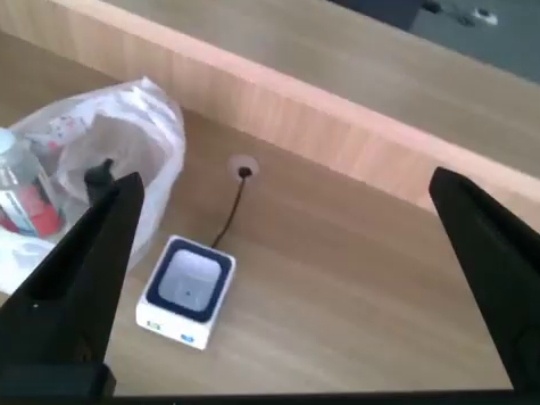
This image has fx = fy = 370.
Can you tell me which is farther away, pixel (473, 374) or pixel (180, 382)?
pixel (473, 374)

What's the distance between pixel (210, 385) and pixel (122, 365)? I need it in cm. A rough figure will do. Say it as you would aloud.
ten centimetres

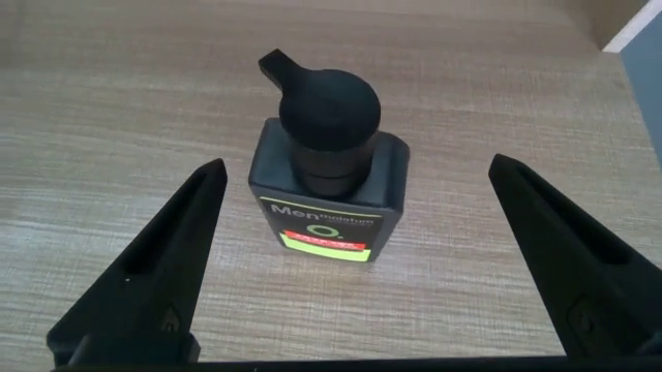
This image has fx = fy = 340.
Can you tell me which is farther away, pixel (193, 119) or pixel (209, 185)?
pixel (193, 119)

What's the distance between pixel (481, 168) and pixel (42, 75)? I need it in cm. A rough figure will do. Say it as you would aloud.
thirty-six centimetres

